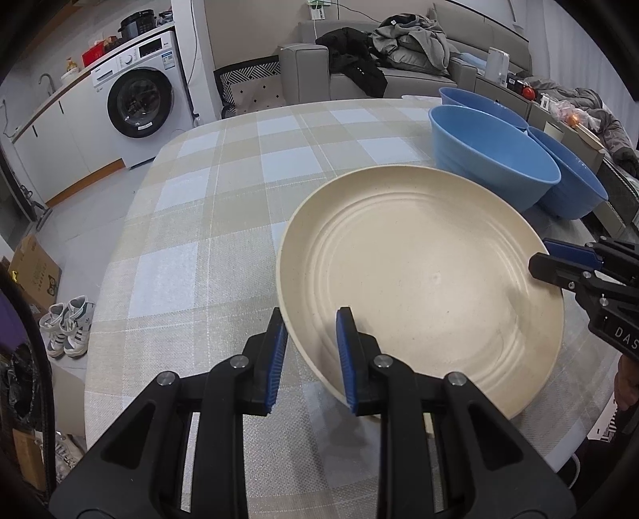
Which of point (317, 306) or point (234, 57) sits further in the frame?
point (234, 57)

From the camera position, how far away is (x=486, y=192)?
18.0 cm

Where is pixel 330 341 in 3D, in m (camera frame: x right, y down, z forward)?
(0.010, 0.050, 0.134)

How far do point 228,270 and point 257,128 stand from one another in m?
0.365

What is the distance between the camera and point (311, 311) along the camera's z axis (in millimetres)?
145

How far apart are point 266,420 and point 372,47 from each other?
2506 millimetres

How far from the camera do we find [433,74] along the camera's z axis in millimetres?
1627

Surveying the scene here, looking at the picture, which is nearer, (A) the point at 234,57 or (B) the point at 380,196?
(B) the point at 380,196

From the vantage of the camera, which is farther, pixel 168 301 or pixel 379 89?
pixel 379 89

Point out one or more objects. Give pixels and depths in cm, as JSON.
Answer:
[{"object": "checked tablecloth", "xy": [207, 224], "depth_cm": 28.1}, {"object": "cream plate", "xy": [420, 279], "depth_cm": 17.5}]

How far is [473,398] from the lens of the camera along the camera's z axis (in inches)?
2.07

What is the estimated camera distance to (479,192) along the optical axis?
0.604 ft

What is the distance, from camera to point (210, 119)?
1582 millimetres

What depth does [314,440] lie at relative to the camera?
13.5 centimetres

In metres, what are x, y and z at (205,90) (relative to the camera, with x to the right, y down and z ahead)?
(-0.785, -1.200, 1.392)

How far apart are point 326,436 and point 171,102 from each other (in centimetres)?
203.5

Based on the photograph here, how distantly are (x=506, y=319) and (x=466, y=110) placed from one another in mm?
307

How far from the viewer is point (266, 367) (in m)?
0.076
